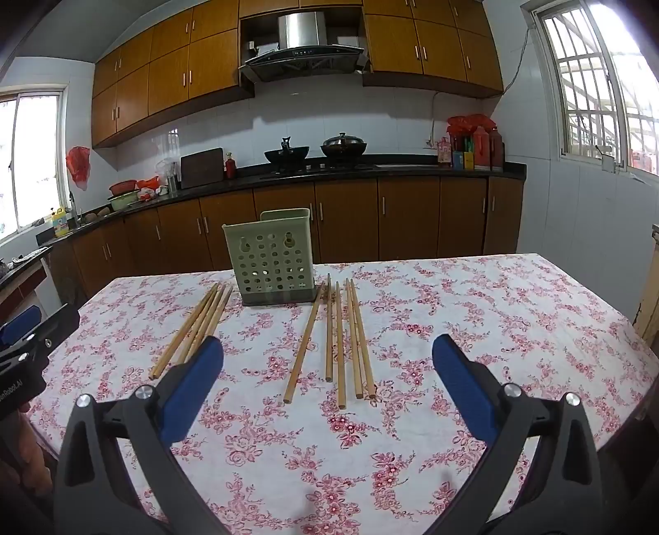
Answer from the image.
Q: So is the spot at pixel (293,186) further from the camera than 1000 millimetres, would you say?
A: Yes
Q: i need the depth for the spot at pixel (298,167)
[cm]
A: Around 159.7 centimetres
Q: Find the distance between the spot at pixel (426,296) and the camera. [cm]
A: Around 39.7 centimetres
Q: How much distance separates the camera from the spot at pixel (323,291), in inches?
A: Around 17.2 inches
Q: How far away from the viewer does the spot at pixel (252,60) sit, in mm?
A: Around 1172 millimetres
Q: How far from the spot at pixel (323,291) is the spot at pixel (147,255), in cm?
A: Around 178.9 centimetres
